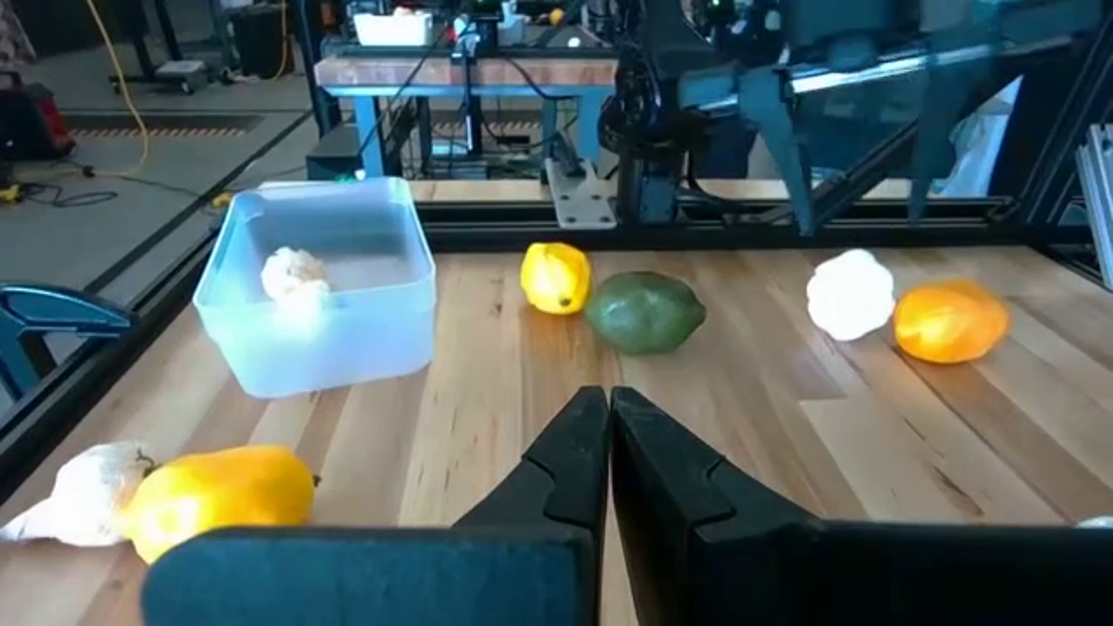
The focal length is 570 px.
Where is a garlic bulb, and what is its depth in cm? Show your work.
Pixel: (98, 479)
Endpoints: (77, 456), (77, 545)
Span in pixels = 545 − 456 = 89 px
Actual span ≈ 3.7 cm
Depth = focal length × actual span / span in pixels = 570 × 3.7 / 89 = 23.7 cm
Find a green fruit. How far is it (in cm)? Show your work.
Pixel: (644, 312)
Endpoints: (610, 276), (679, 345)
Span in pixels = √((679 − 610)² + (345 − 276)²) = 98 px
Actual span ≈ 6.2 cm
Depth = focal length × actual span / span in pixels = 570 × 6.2 / 98 = 36.1 cm
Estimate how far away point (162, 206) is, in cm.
278.0
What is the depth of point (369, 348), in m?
0.325
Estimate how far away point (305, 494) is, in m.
0.245
